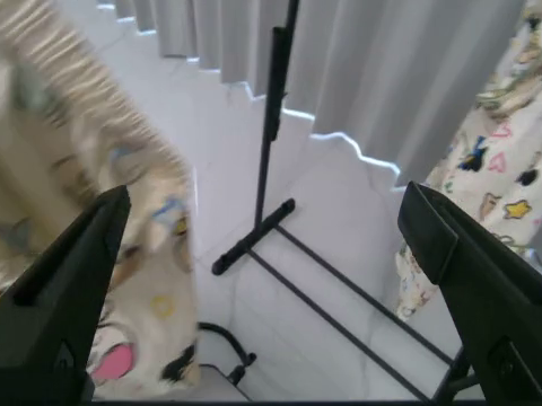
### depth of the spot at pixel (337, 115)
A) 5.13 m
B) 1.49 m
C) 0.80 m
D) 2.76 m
B

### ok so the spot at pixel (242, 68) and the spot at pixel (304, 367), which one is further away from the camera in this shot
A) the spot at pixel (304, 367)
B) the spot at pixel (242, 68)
B

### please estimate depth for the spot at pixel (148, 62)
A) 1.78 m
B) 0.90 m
A

